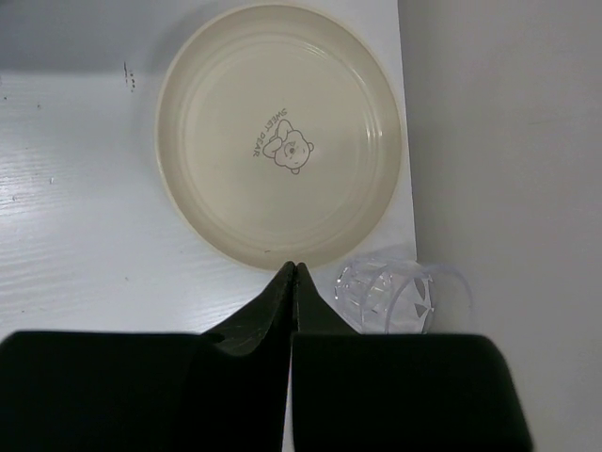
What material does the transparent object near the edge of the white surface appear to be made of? It appears to be made of clear plastic.
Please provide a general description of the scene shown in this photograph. The photograph looks down on a pale surface holding a round, cream-coloured item printed with a bear and a transparent item lying near the surface's edge. Dark gripper jaws extend into the view from the bottom, and a plain grey area lies to the right.
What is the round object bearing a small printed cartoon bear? It is a plate.
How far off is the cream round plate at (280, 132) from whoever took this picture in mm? 292 mm
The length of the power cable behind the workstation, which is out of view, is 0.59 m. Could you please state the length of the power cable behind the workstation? The power cable is 0.59 m long.
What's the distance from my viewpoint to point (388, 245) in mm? 351 mm
